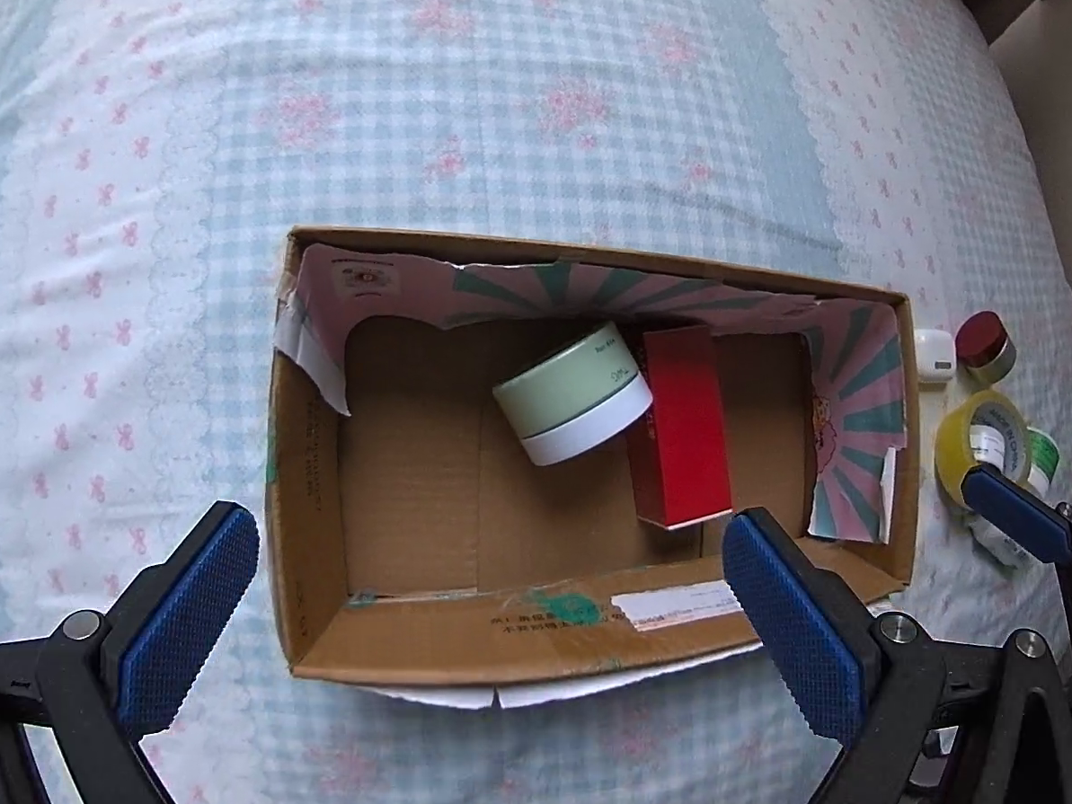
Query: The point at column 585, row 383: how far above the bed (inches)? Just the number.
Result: 2.4
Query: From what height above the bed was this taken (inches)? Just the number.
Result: 11.6
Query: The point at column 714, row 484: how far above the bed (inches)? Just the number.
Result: 1.3
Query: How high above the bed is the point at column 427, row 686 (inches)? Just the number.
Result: 3.7
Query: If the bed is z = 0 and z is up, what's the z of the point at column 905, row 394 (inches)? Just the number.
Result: 3.5
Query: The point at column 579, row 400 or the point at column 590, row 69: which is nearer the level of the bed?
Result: point at column 590, row 69
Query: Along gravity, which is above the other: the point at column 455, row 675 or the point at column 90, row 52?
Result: point at column 455, row 675
